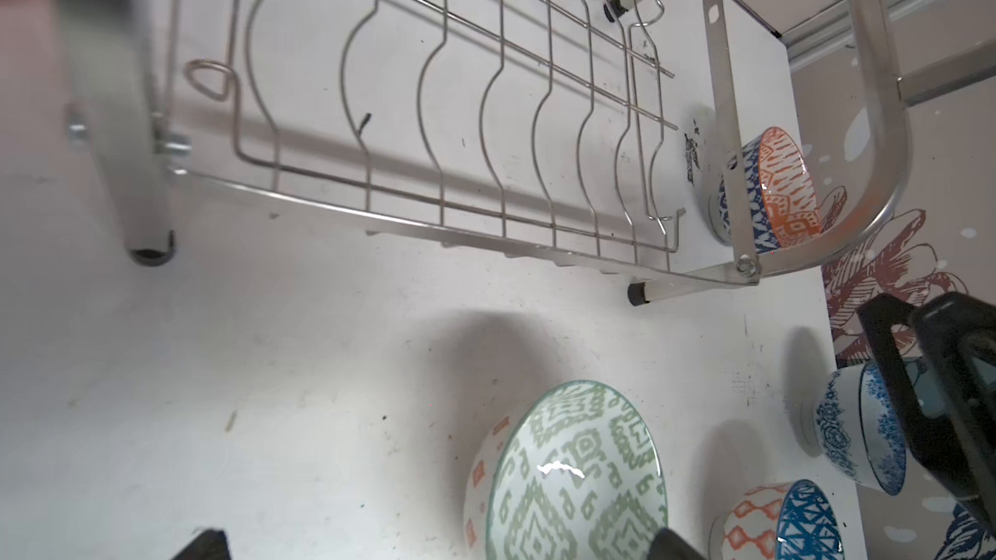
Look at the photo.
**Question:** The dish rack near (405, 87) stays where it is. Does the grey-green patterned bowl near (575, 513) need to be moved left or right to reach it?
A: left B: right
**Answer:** A

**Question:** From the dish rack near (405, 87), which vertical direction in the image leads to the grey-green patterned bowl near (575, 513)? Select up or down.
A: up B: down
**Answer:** B

